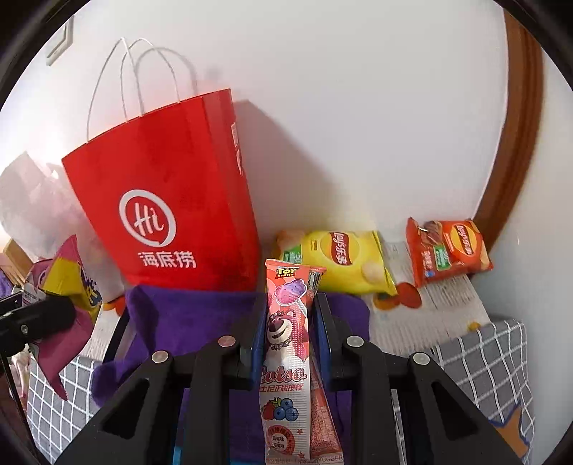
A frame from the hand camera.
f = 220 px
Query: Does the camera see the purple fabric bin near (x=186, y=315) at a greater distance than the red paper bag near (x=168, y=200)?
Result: Yes.
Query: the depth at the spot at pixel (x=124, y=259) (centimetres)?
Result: Relative to the camera, the spot at pixel (x=124, y=259) sits at a depth of 26.6 centimetres.
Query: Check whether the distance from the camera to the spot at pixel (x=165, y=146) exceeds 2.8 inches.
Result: Yes.
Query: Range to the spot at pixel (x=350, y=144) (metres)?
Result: The z-distance from the camera to the spot at pixel (x=350, y=144) is 0.282 metres.
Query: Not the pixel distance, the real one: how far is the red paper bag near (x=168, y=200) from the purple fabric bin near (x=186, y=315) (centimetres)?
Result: As the crow flies, the red paper bag near (x=168, y=200) to the purple fabric bin near (x=186, y=315) is 17.3 centimetres.
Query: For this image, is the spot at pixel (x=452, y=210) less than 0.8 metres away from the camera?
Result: Yes.
